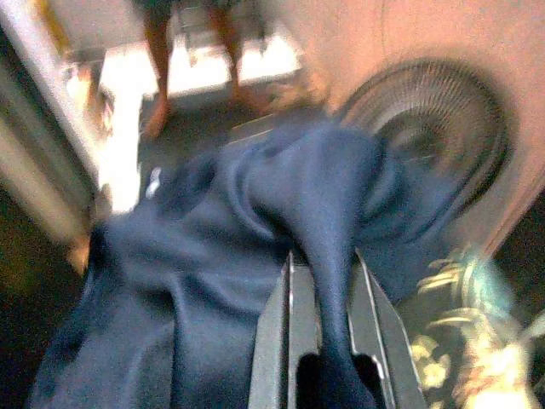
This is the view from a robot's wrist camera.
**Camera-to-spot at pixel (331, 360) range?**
7.3 cm

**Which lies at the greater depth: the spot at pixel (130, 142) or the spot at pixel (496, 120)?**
The spot at pixel (130, 142)

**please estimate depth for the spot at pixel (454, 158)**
61.0 cm

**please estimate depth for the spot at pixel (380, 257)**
12.1 cm

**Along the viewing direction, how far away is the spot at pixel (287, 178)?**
11.4 cm

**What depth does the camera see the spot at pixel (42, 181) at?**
79.4 cm

